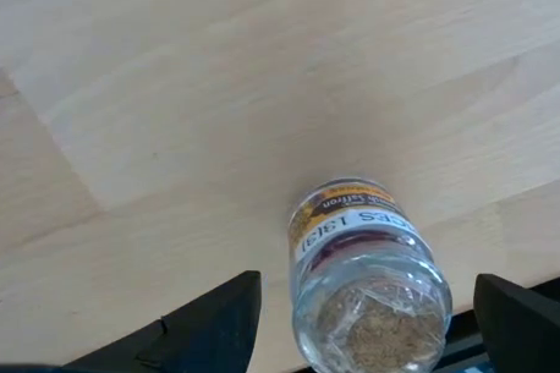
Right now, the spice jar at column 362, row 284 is 2.5 centimetres from the gripper tips.
